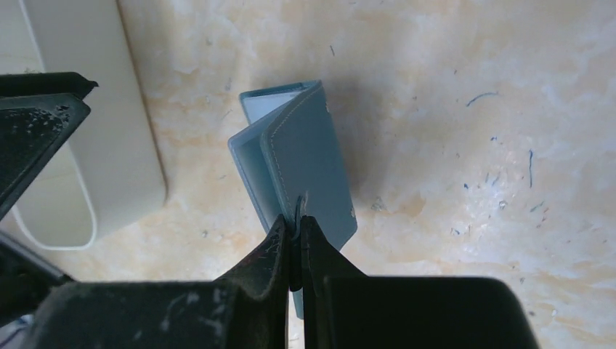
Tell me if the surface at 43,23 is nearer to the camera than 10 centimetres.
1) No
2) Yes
1
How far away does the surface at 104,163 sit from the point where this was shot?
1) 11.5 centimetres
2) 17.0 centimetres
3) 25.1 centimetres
3
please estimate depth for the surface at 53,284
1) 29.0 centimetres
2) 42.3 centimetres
2
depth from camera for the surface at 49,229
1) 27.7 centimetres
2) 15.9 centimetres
1
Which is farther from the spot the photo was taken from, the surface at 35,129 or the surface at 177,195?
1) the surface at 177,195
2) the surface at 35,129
1
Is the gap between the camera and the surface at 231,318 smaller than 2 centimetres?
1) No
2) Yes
1
